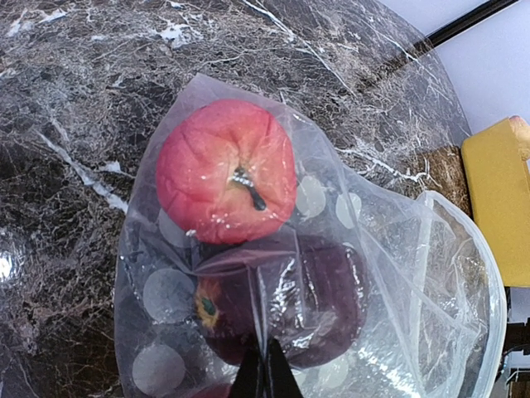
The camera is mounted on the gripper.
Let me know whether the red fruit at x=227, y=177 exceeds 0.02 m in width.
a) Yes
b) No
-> a) Yes
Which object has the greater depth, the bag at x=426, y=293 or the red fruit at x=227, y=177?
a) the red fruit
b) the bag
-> b) the bag
